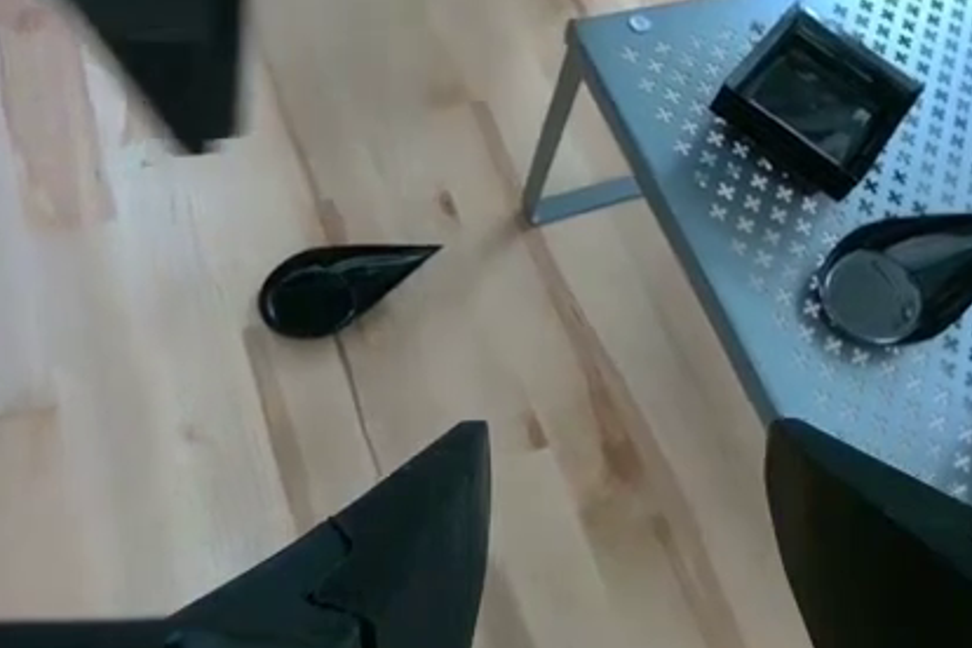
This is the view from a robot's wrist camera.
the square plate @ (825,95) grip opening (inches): 2.5
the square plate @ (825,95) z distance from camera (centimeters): 30.4
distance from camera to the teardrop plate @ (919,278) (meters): 0.291
